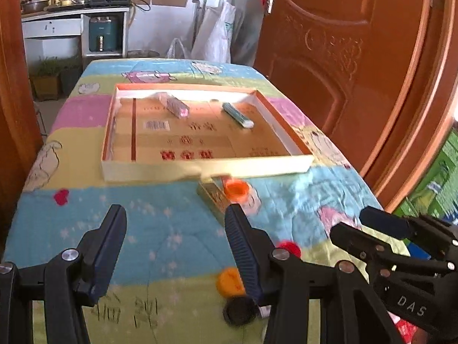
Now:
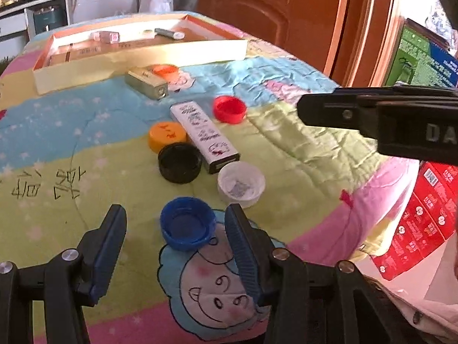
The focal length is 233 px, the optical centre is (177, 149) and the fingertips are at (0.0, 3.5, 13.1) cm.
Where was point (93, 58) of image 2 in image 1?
[166, 162]
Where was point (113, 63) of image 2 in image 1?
[186, 170]
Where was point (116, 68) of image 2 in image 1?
[188, 174]
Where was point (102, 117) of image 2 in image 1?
[175, 240]
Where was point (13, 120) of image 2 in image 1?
[79, 214]
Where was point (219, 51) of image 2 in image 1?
[288, 166]
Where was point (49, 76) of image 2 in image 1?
[119, 170]
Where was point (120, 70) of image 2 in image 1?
[192, 176]
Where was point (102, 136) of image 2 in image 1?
[176, 268]
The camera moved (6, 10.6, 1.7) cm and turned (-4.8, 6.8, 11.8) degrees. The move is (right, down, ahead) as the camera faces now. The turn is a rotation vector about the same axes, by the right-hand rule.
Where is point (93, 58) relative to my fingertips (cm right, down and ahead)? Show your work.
Match in image 1: (166, 162)
Lens distortion: too large to triangulate
Depth by eye ≈ 24.8 cm
Right of the camera ≈ -10.0 cm
Down from the camera ≈ -10.7 cm
Offset = (right, down, depth) - fingertips = (-10.0, -10.7, 24.8) - (0.0, 3.5, 13.1) = (-10.0, -14.2, 11.7) cm
If I closed now, would that point be between the fingertips? no
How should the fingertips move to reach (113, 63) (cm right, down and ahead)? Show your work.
Match in image 1: (186, 170)
Lens distortion: too large to triangulate
Depth by eye ≈ 26.2 cm
Right of the camera ≈ -7.7 cm
Down from the camera ≈ -10.4 cm
Offset = (right, down, depth) - fingertips = (-7.7, -10.4, 26.2) - (0.0, 3.5, 13.1) = (-7.7, -13.9, 13.1) cm
If I closed now, would that point be between the fingertips? no
